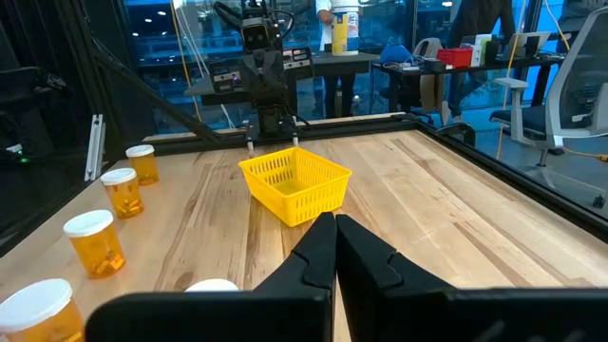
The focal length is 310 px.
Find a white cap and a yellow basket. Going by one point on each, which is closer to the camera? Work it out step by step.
White cap: at (36, 303), depth ~ 22.9 cm
Yellow basket: at (296, 181), depth ~ 53.7 cm
Depths: 22.9 < 53.7
Closer: white cap
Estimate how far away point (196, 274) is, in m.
0.34
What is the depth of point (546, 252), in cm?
33.2
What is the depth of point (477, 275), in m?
0.31
